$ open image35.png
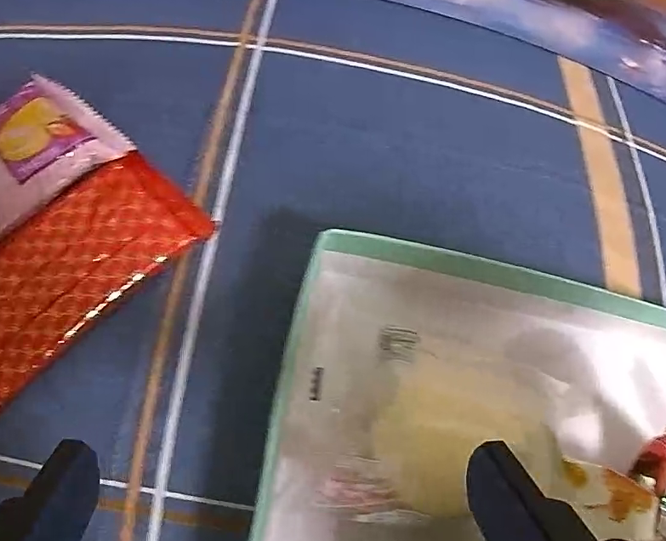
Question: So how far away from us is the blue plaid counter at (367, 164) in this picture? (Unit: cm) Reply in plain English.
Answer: The estimated depth of the blue plaid counter at (367, 164) from the camera is 23.9cm.

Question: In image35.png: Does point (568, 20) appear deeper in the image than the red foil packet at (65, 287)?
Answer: Yes

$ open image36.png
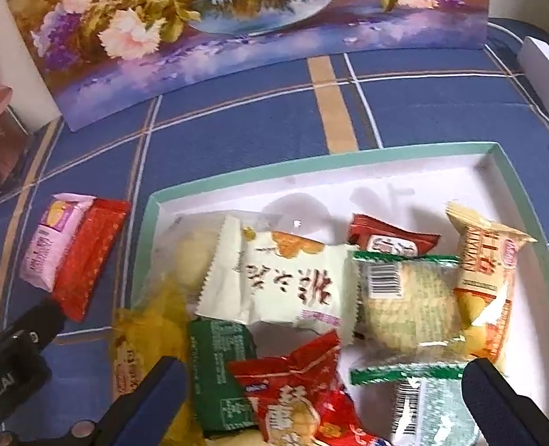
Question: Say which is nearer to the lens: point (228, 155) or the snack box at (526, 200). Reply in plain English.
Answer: Comparing point (228, 155) with the snack box at (526, 200), the nearer to the camera is the snack box at (526, 200).

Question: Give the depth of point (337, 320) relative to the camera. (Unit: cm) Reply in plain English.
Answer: Point (337, 320) lies at roughly 17.3cm from the camera.

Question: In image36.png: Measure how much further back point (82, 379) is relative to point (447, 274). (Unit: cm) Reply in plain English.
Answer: The difference in camera distance, point (82, 379) minus point (447, 274), is 6.2cm.

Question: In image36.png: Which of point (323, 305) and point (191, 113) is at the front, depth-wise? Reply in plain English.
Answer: Out of point (323, 305) and point (191, 113), closest to the camera is point (323, 305).

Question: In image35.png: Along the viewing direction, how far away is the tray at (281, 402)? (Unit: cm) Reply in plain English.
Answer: The distance from the camera to the tray at (281, 402) is 15.8cm.

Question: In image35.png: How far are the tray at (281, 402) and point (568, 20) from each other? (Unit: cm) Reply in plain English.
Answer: As the crow flies, the tray at (281, 402) to point (568, 20) is 30.3cm.

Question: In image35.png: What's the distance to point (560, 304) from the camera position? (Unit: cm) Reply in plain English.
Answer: In camera coordinates, point (560, 304) has a depth of 21.0cm.

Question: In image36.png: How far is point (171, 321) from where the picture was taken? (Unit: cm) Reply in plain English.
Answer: The distance from the camera to point (171, 321) is 17.8cm.

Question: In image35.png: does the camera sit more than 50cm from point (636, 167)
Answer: No

